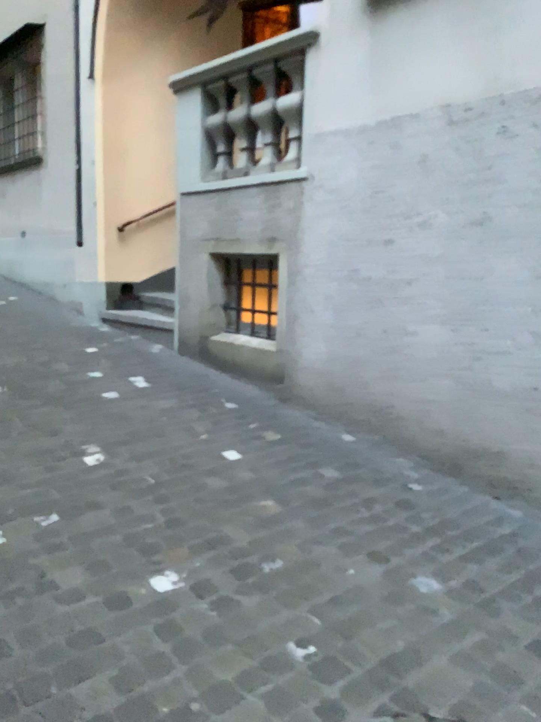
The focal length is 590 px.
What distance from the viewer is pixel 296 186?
4008 mm

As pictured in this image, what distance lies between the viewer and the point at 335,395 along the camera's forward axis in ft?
12.7

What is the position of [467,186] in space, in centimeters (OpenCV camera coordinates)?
(104, -87, 308)

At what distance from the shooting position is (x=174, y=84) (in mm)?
4844

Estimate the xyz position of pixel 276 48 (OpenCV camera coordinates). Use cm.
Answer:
(5, -210, 405)

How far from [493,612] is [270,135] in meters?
3.36

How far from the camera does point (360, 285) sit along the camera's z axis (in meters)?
3.66

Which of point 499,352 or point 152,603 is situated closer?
point 152,603

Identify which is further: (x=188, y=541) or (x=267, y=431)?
(x=267, y=431)

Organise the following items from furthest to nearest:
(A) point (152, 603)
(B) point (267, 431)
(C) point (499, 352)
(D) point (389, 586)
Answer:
(B) point (267, 431), (C) point (499, 352), (D) point (389, 586), (A) point (152, 603)

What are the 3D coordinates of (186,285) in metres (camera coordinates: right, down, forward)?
(-0.71, -0.58, 4.98)

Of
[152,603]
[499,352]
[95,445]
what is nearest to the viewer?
[152,603]

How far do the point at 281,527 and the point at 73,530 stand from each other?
2.91 feet

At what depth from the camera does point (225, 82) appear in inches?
179

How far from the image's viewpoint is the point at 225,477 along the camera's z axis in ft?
9.98

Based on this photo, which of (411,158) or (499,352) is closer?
(499,352)

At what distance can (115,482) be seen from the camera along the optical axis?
286 cm

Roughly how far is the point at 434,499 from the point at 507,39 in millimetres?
2300

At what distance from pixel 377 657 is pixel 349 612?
0.22m

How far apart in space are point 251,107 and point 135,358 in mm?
2189

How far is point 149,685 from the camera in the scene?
1703mm

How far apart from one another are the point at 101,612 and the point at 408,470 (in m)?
1.91

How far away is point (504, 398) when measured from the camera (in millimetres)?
3023
